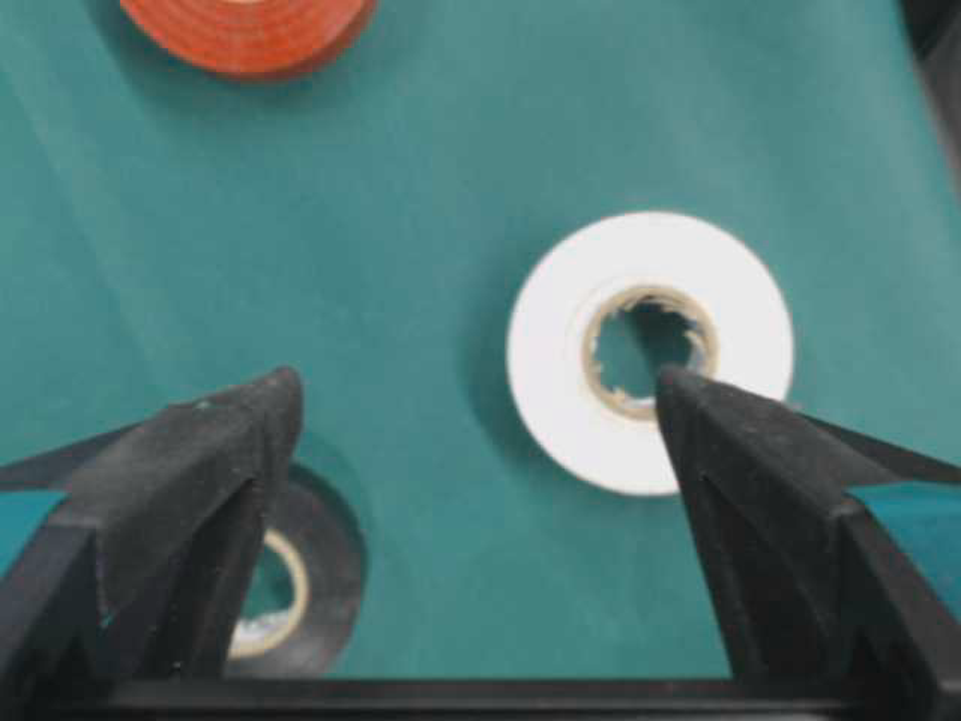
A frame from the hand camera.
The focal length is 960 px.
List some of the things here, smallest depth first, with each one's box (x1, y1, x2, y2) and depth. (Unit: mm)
1. red tape roll: [120, 0, 377, 80], 256 mm
2. white tape roll: [508, 212, 793, 494], 260 mm
3. black tape roll: [225, 464, 366, 677], 267 mm

